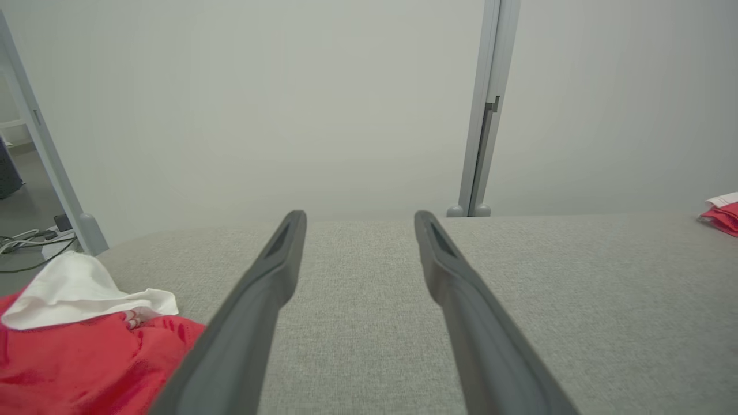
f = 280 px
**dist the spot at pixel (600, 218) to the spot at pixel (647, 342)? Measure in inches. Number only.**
9.5

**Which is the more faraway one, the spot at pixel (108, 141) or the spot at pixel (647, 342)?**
spot at pixel (108, 141)

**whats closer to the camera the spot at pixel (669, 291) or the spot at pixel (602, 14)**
spot at pixel (669, 291)

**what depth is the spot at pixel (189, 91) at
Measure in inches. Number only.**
22.3

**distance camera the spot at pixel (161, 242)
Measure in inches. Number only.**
14.8

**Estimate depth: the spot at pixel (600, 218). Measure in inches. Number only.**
15.7

